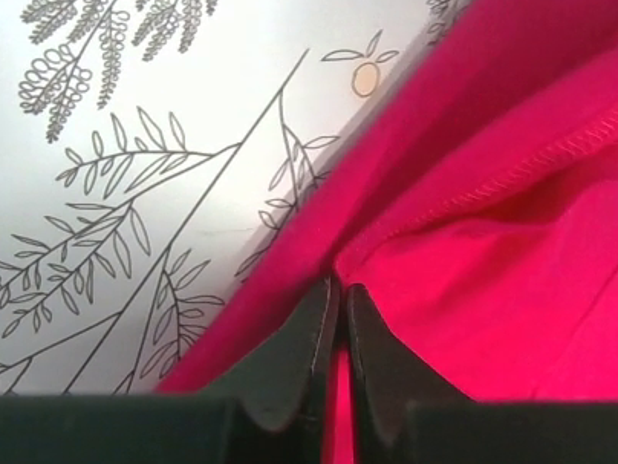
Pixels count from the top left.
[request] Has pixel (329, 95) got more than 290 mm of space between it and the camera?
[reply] no
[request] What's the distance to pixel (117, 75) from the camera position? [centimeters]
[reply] 11.1 cm
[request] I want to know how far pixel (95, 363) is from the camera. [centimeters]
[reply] 12.6 cm
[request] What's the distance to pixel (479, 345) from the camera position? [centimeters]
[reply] 18.7 cm
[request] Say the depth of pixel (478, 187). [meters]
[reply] 0.156 m
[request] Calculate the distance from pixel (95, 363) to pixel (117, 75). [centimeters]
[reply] 5.8 cm
